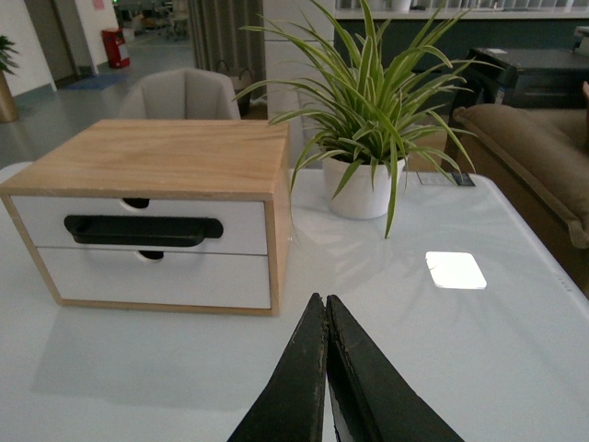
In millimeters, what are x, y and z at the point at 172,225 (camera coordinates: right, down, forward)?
(-147, 0, 440)

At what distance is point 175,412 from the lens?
0.42 meters

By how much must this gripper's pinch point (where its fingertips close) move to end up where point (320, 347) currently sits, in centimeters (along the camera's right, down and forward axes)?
(-0.2, 0.3, -2.3)

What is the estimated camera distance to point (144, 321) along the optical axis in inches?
20.66

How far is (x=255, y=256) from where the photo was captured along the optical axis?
0.47m

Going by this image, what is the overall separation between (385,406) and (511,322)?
1.862ft

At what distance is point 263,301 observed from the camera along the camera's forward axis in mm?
514

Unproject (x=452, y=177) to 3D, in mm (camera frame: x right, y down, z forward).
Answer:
(387, -118, 898)

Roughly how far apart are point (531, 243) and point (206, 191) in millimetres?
614

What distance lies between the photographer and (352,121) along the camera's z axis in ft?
2.13

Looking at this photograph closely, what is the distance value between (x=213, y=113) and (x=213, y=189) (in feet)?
2.79

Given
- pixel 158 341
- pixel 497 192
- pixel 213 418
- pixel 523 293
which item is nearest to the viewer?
pixel 213 418

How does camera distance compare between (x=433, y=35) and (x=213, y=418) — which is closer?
(x=213, y=418)

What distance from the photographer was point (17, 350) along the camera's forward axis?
490mm

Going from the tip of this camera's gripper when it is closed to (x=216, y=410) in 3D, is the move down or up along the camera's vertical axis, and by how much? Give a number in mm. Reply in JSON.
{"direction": "down", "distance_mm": 192}

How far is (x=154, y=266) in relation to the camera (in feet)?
1.60

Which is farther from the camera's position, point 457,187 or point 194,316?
point 457,187

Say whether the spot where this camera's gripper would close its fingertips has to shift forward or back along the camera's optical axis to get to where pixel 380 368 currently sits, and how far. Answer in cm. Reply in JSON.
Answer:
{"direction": "back", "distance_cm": 2.9}

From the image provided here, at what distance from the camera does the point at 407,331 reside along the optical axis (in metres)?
0.52

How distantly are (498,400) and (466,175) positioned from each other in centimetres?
61.4

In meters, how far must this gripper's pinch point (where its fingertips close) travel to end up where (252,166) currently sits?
0.39

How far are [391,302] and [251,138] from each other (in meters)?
0.33

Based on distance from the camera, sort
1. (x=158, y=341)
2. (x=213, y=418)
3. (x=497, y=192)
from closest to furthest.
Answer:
1. (x=213, y=418)
2. (x=158, y=341)
3. (x=497, y=192)

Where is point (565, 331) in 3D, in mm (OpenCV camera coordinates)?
(386, 152, 517)

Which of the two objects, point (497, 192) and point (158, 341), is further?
point (497, 192)

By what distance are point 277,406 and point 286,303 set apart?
49.9 cm

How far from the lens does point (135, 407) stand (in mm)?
427
